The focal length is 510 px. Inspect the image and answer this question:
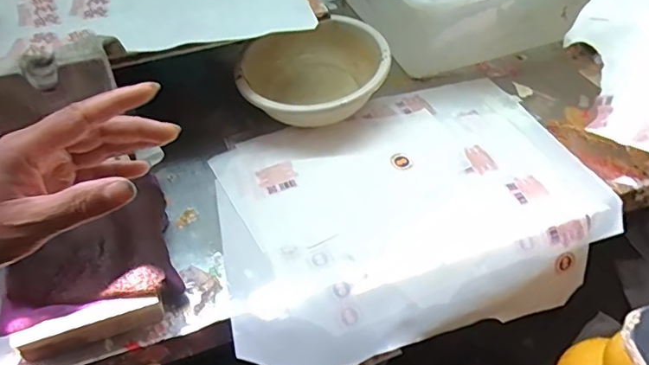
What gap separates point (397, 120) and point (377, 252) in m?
0.205

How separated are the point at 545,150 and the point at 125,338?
0.517m

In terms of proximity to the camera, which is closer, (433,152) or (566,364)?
(566,364)

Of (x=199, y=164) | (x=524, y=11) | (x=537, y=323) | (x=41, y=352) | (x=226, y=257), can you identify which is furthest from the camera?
(x=537, y=323)

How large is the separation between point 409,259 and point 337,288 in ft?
0.269

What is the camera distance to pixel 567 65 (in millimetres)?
770

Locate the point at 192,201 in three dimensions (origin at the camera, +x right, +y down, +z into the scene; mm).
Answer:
(-150, 21, 577)

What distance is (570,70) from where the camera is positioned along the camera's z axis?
761 millimetres

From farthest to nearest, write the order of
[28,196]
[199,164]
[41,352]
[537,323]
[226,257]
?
[537,323], [199,164], [226,257], [41,352], [28,196]

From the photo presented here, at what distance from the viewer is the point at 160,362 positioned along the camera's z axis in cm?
47.5

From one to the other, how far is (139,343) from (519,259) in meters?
0.389

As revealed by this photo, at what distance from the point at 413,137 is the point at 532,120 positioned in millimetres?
165

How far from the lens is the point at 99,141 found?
317 millimetres

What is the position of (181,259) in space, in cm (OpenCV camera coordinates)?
(-14.7, 8.0, 52.1)

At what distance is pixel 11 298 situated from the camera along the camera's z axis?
1.409 ft

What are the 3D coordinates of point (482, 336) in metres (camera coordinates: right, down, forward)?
(0.334, 0.327, 1.097)

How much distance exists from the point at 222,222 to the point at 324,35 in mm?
303

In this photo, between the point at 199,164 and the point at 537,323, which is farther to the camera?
the point at 537,323

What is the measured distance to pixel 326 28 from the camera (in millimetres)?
695

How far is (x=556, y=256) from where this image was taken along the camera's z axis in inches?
22.07

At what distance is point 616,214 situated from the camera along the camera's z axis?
22.75 inches

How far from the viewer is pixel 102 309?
435 millimetres

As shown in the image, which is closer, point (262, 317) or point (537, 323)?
point (262, 317)
